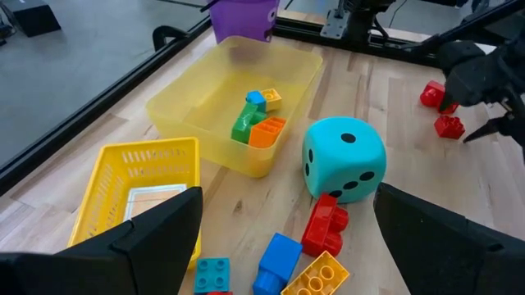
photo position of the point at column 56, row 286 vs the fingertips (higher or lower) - Lower
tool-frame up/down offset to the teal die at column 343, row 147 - 4.2cm down
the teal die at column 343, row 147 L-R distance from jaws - 7.6cm to the right
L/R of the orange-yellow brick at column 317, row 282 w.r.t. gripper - Right
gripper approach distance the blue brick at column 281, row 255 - 11.1cm
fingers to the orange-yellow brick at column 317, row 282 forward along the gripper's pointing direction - 9.9cm
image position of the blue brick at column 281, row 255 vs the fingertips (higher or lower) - Lower
